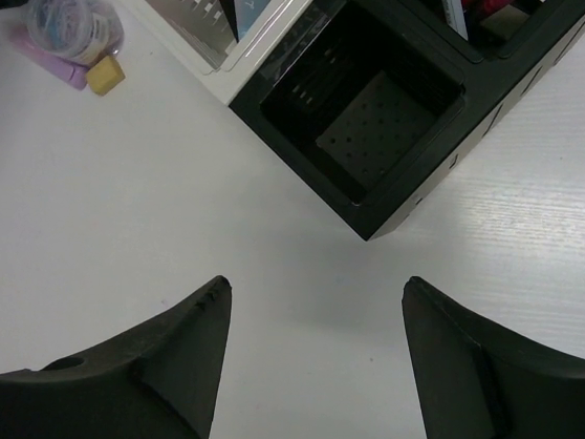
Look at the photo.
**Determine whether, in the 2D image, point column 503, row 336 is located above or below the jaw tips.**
Below.

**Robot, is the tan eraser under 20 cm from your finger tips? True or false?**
False.

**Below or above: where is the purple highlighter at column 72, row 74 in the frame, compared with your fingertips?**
Above.

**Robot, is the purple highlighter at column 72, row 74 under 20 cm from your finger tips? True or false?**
False.

